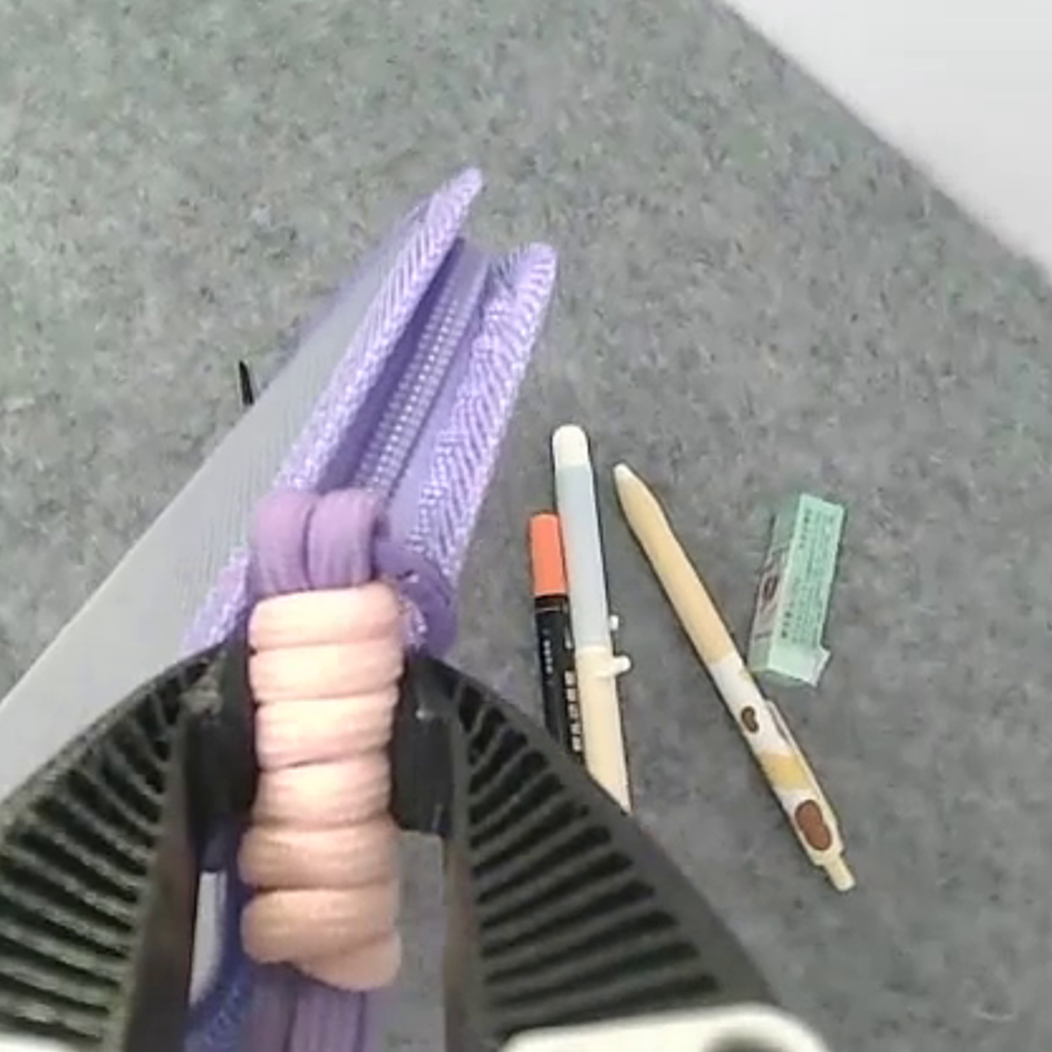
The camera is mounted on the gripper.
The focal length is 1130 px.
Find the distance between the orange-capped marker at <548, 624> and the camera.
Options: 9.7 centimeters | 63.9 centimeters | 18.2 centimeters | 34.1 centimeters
34.1 centimeters
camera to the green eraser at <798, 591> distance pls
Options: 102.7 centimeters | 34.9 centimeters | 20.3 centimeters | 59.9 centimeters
34.9 centimeters
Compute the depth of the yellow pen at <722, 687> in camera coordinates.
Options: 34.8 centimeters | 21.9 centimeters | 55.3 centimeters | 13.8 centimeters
34.8 centimeters
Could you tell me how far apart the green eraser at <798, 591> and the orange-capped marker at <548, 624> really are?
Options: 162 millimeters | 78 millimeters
78 millimeters
